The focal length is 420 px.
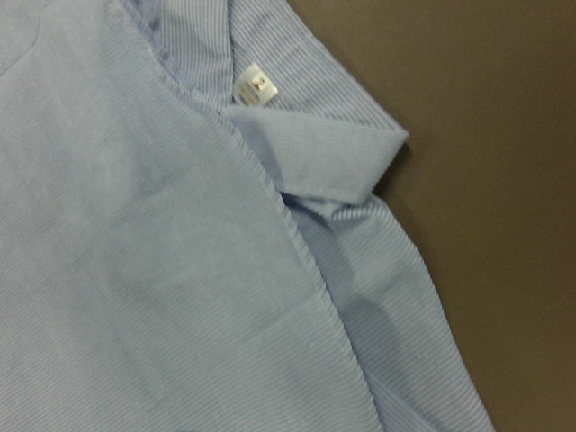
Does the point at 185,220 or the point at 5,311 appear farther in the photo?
the point at 5,311

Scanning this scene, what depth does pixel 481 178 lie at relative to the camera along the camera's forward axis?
222 millimetres

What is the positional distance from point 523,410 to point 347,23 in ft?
0.765

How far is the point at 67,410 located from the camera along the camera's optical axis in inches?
10.81

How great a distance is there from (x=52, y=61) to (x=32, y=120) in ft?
0.141

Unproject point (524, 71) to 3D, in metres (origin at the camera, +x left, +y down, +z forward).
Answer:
(-0.125, -0.076, 0.220)

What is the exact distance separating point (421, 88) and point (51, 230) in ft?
0.826

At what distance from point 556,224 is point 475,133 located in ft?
0.204

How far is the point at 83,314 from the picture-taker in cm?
27.3

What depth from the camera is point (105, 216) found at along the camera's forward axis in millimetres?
270

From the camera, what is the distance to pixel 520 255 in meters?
0.217

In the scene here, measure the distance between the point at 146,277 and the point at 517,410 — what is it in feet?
0.725

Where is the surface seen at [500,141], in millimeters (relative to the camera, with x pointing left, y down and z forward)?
(-113, -39, 221)

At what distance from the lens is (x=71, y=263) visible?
0.276 metres

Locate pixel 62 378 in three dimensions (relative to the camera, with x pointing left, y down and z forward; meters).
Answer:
(0.151, 0.109, 0.276)

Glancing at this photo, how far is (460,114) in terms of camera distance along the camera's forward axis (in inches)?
8.92

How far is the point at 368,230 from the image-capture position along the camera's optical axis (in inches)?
9.15

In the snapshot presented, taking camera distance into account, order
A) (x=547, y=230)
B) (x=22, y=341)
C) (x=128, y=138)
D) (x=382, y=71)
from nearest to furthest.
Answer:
1. (x=547, y=230)
2. (x=382, y=71)
3. (x=128, y=138)
4. (x=22, y=341)

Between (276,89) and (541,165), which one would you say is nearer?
(541,165)

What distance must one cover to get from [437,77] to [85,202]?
0.230 metres

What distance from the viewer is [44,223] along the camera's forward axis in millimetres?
281

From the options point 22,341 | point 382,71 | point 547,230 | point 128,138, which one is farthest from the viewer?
point 22,341

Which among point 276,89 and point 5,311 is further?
point 5,311
